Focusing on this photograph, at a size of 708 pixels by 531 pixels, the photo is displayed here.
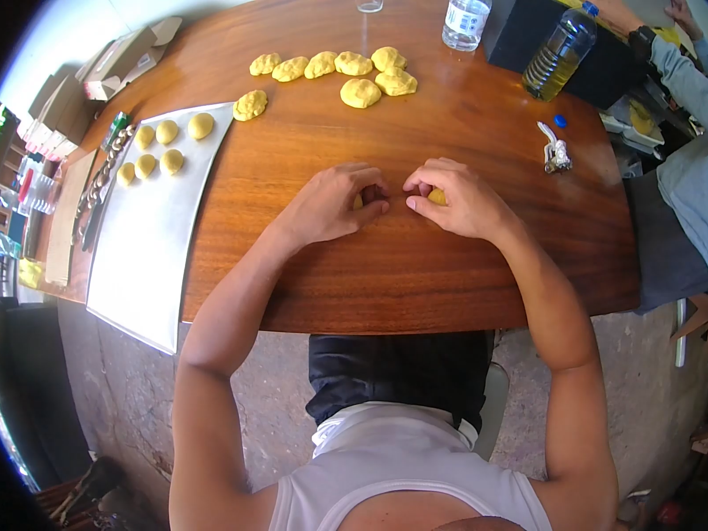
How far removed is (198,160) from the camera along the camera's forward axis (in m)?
0.39

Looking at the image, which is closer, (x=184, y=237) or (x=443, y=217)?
(x=443, y=217)

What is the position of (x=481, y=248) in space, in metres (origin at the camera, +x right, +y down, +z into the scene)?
(0.173, -0.024, 0.342)

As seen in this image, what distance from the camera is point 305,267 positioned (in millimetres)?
358

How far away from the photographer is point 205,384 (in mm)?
278

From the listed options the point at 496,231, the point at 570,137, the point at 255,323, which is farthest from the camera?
the point at 570,137

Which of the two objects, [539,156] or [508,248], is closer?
[508,248]

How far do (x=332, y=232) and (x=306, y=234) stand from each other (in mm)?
30

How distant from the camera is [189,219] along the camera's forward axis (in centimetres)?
37.2

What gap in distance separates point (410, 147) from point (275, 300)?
0.29 meters

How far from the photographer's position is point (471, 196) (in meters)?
0.28

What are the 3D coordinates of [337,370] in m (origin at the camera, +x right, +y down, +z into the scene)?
(-0.038, 0.220, 0.546)

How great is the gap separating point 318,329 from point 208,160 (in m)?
0.33

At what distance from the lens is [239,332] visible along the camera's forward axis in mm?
301

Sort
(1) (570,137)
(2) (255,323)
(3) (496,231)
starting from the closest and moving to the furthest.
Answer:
(3) (496,231), (2) (255,323), (1) (570,137)

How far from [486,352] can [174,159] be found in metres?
0.73

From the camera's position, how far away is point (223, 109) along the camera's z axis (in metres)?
0.41

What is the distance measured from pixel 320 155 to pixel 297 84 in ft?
0.56

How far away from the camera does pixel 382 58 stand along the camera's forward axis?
37.2 cm

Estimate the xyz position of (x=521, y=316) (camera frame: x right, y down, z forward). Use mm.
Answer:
(230, 72, 322)

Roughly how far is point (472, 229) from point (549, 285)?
121 millimetres

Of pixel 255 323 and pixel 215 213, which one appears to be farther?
pixel 215 213

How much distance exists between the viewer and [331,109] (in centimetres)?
39.0
